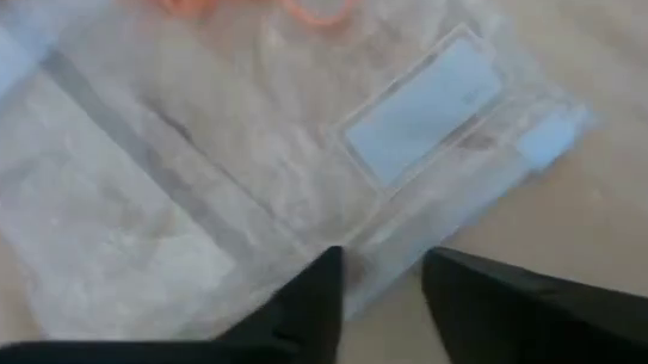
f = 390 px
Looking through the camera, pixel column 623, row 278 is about 0.10 meters away.
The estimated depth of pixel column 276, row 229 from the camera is 0.12 meters.
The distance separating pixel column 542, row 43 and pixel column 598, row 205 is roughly 0.05 meters.
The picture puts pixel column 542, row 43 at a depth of 0.11 meters.
